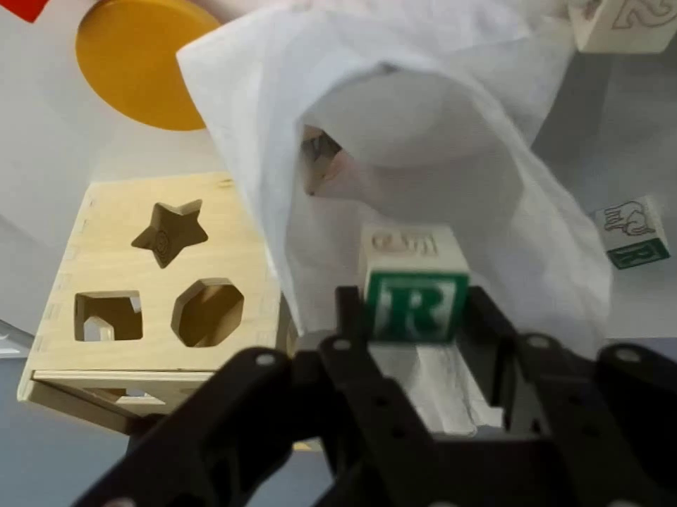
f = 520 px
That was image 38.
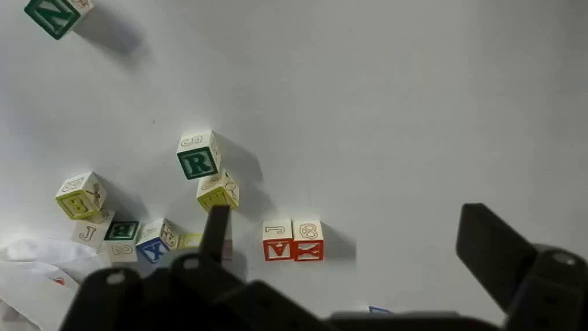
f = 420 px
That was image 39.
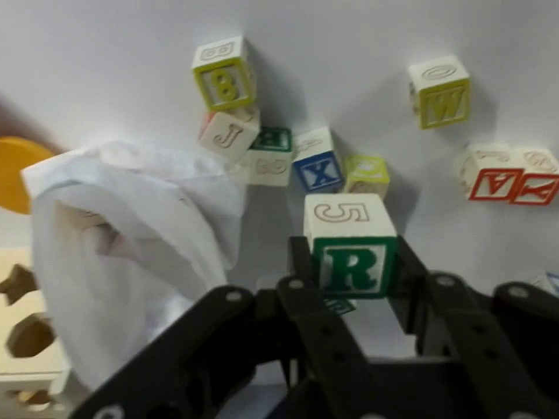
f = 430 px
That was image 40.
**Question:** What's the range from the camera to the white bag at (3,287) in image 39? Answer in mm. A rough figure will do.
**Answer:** 331

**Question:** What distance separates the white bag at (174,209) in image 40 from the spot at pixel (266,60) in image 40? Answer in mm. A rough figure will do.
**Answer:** 111

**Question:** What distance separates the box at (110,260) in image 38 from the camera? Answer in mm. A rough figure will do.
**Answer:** 294

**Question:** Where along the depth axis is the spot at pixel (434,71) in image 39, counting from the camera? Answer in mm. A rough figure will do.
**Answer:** 371

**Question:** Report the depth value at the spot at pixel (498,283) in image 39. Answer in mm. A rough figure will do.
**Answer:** 137

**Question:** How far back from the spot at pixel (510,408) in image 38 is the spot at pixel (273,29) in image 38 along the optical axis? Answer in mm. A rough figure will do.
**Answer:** 35

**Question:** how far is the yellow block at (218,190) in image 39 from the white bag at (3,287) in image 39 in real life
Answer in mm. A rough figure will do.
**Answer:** 192

